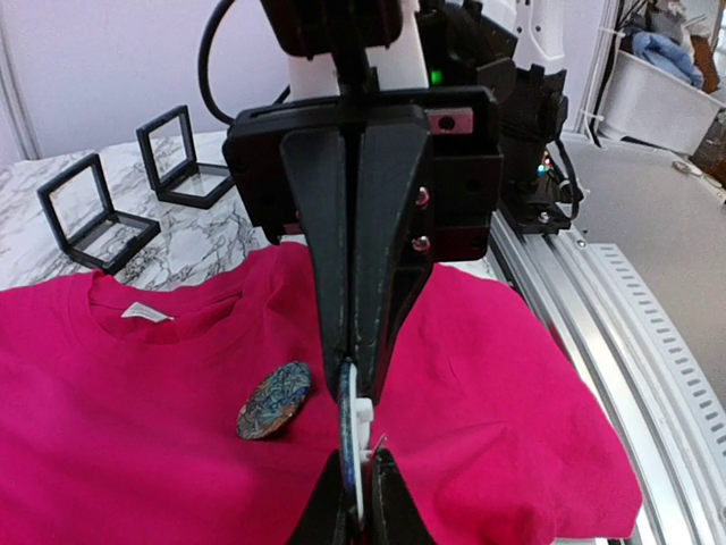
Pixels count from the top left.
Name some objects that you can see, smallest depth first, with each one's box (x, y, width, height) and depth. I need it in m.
1. pink t-shirt: [0, 244, 642, 301], 0.187 m
2. black square frame: [37, 153, 124, 122], 0.292 m
3. black square frame: [136, 106, 99, 104], 0.361 m
4. white plastic bin: [599, 51, 125, 105], 0.537 m

